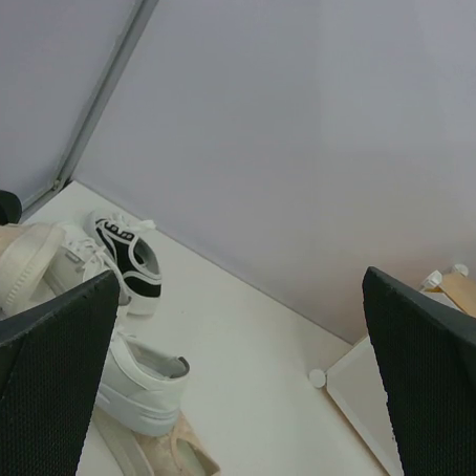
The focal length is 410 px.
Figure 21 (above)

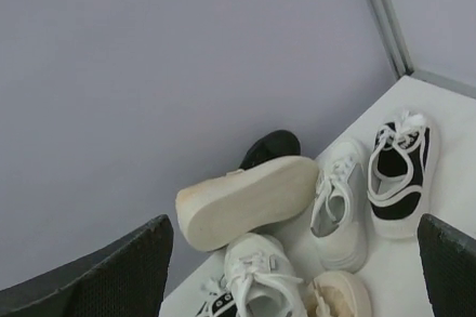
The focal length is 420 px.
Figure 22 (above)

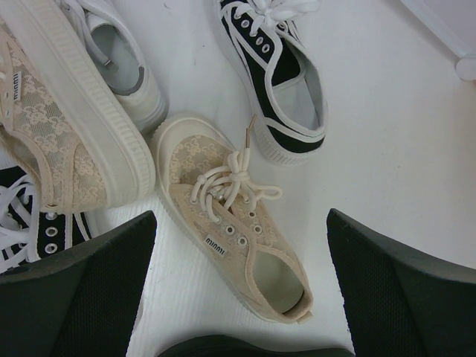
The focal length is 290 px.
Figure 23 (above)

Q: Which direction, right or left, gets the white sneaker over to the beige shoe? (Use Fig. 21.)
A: left
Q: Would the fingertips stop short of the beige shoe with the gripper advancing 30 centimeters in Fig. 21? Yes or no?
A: no
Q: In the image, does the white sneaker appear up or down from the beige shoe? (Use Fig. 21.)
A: down
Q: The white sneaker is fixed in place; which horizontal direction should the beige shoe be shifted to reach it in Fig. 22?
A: left
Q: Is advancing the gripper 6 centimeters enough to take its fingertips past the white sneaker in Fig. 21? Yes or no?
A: no
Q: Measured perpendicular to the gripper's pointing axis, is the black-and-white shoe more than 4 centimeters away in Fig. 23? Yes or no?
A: no
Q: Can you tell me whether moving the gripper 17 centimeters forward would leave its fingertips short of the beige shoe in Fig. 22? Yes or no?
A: no
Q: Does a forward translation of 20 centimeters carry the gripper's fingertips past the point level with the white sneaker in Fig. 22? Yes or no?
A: yes
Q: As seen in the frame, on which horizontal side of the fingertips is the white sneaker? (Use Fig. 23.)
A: left
